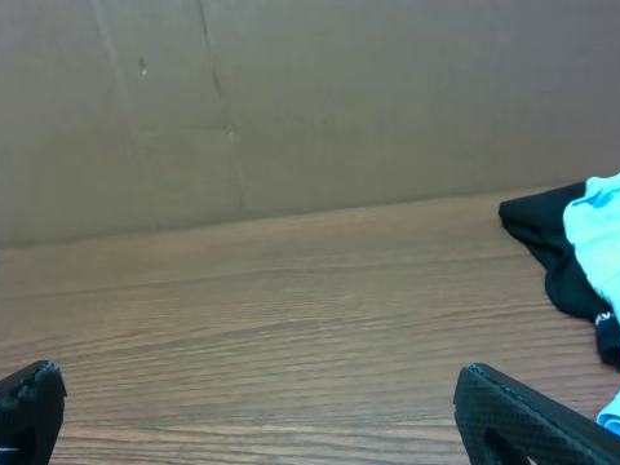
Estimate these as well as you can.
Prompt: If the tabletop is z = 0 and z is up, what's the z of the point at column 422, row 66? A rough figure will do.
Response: approximately 18 centimetres

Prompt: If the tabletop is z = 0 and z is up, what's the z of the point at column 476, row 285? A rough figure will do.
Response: approximately 0 centimetres

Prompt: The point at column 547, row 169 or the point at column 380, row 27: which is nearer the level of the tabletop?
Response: the point at column 547, row 169

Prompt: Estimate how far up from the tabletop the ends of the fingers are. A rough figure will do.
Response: approximately 19 centimetres

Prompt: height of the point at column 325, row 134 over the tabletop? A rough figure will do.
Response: approximately 11 centimetres

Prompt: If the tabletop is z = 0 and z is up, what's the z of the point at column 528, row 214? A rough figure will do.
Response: approximately 3 centimetres

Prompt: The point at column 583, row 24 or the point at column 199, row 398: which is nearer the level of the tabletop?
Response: the point at column 199, row 398

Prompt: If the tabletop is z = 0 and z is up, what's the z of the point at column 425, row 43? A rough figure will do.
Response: approximately 21 centimetres

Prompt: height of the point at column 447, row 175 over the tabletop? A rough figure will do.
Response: approximately 3 centimetres

